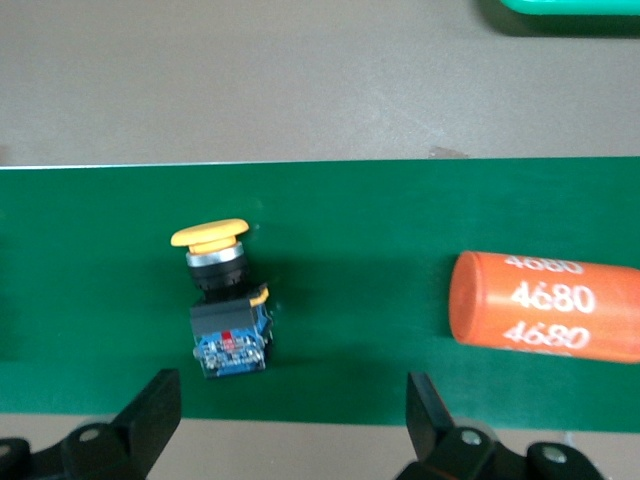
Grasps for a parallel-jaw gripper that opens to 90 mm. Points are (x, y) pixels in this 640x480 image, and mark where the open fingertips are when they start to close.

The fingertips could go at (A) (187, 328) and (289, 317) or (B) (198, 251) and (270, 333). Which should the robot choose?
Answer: A

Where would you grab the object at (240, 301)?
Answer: [[184, 306], [286, 278]]

